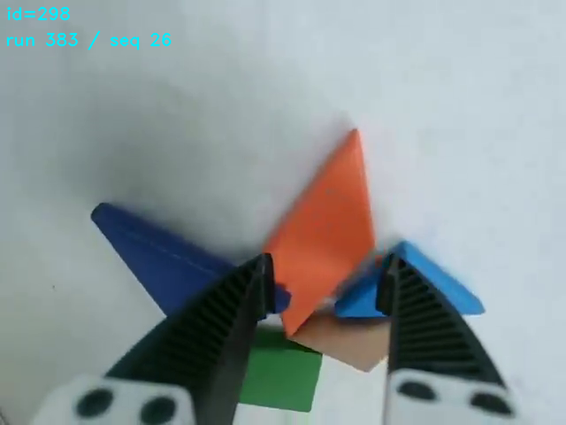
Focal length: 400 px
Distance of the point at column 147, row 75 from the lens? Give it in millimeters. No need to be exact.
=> 105
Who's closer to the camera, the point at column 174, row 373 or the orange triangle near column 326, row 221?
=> point at column 174, row 373
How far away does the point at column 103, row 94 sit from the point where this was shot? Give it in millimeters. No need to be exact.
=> 108
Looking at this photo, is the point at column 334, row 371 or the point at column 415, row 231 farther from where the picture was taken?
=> point at column 334, row 371
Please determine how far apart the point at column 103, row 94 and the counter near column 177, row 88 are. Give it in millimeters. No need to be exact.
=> 20
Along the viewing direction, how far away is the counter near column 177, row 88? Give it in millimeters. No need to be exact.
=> 106
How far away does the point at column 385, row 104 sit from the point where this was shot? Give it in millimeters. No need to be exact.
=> 105
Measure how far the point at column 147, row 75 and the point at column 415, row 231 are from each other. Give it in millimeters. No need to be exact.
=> 89
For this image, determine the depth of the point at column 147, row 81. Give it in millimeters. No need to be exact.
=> 105
